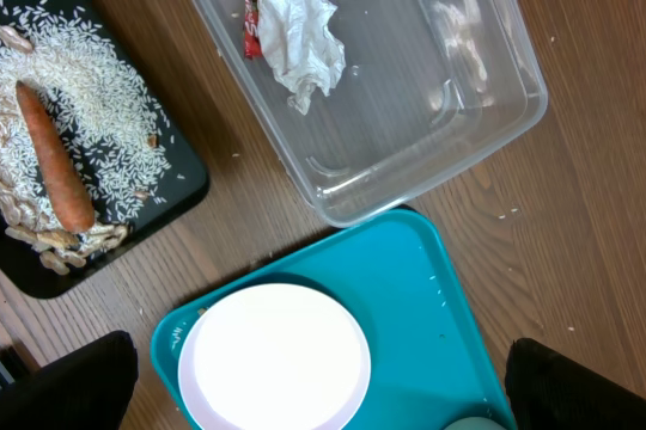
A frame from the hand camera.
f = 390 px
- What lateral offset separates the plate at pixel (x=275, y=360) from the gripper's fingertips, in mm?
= left by 47
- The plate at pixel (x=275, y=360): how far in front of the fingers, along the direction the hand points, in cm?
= 21.6
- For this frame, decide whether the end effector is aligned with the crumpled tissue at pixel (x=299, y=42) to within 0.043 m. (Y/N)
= N.
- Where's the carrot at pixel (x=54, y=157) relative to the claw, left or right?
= left
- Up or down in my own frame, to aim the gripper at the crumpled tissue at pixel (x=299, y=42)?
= up
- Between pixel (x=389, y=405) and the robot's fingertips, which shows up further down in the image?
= Pixel (x=389, y=405).
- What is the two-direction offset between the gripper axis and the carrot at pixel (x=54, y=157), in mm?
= left by 220; down by 23
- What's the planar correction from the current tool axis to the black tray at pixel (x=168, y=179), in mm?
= left by 139; down by 52
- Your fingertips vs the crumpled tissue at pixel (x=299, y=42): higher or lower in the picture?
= Lower.
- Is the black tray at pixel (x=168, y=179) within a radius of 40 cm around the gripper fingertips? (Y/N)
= Y.
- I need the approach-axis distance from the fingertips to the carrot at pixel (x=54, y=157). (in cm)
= 23.4
